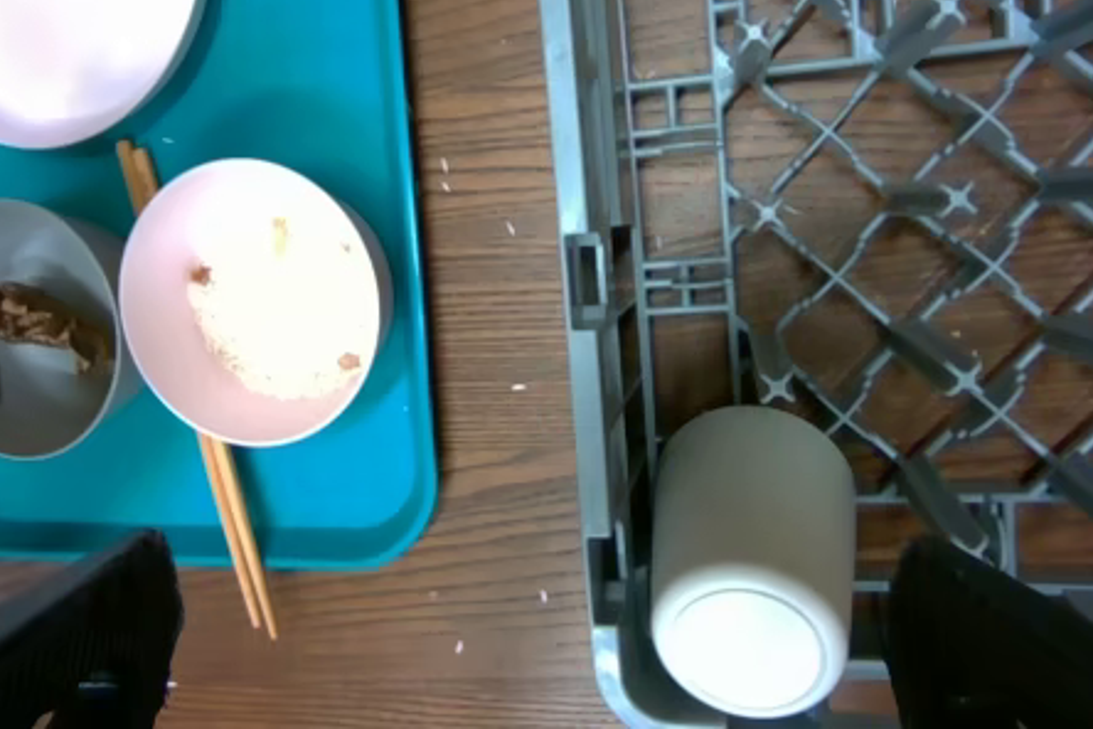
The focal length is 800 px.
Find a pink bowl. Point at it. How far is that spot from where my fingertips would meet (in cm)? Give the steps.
Where the fingertips would meet: pixel (528, 576), depth ≈ 9.5 cm
Pink bowl: pixel (232, 195), depth ≈ 34.7 cm
Ahead = object depth - fingertip depth = 34.7 - 9.5 = 25.2 cm
Right of the fingertips ≈ -12.9 cm
Down from the fingertips ≈ -7.2 cm
Straight-line distance = √(ahead² + right² + down²) = √(25.2² + (-12.9)² + (-7.2)²) = 29.2 cm
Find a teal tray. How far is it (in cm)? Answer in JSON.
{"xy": [281, 92], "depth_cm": 36.5}
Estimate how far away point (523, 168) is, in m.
0.345
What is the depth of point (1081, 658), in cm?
6.4
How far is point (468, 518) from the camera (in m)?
0.369
